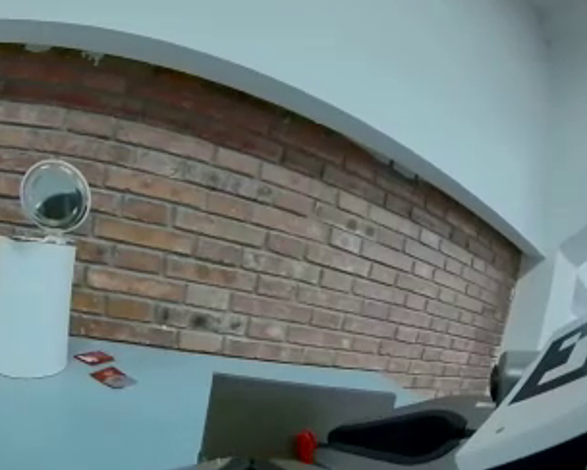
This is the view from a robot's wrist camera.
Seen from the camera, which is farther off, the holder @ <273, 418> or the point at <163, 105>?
point at <163, 105>

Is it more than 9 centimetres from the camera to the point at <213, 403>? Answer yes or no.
Yes.

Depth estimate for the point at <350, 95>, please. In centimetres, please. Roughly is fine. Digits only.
73

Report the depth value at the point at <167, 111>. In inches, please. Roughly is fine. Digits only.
26

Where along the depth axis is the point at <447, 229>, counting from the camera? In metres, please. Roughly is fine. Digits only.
1.08

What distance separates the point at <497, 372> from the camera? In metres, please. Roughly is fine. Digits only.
0.11

